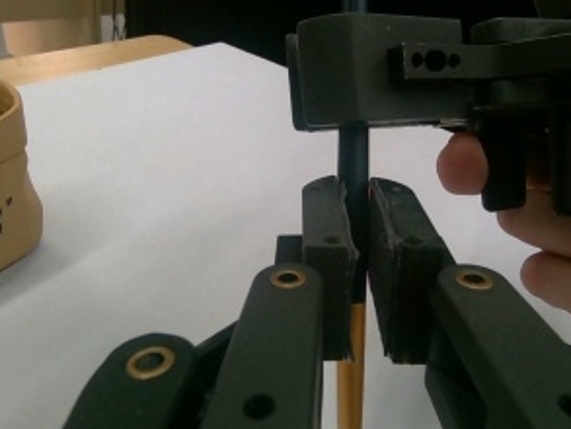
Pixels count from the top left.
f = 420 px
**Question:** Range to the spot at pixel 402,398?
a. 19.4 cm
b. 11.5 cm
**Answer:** a. 19.4 cm

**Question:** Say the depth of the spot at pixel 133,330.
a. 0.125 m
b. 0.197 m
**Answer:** b. 0.197 m

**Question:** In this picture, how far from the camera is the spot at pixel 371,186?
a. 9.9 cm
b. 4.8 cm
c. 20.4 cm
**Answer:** a. 9.9 cm

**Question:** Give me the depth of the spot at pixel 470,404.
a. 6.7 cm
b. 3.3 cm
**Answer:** a. 6.7 cm

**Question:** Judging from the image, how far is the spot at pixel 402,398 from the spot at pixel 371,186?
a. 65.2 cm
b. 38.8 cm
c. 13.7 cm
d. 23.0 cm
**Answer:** c. 13.7 cm

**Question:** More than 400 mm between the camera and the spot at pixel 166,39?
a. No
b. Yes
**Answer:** b. Yes

